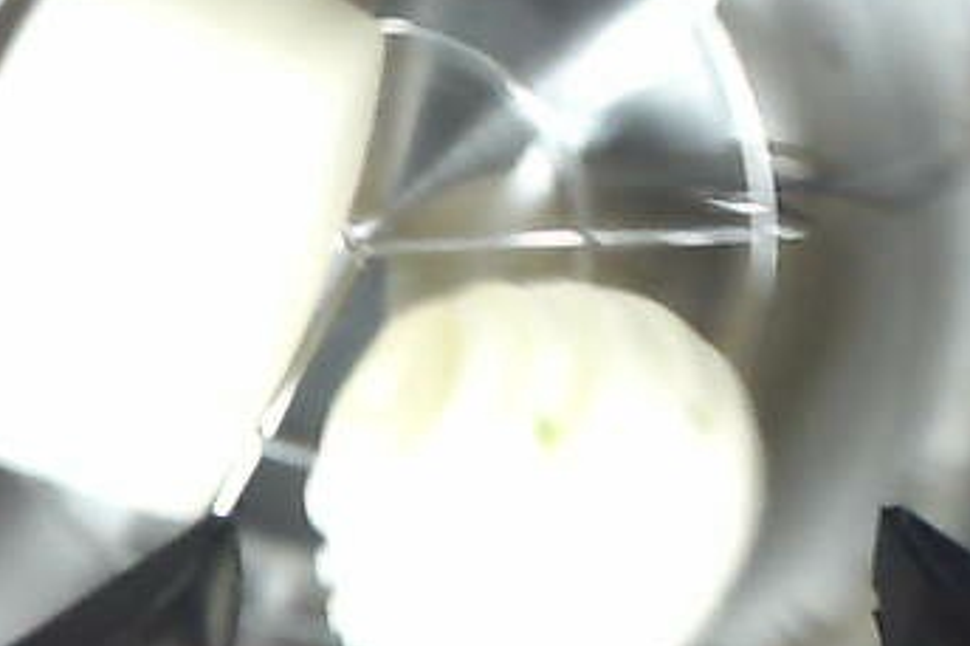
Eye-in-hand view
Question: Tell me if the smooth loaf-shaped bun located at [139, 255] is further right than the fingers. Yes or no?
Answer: no

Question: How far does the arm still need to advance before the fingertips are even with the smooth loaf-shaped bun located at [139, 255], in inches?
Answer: 0.7

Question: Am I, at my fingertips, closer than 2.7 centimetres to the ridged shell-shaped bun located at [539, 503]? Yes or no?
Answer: yes

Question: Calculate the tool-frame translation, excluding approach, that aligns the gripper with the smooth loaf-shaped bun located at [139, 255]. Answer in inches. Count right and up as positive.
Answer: (-1.7, 0.9)

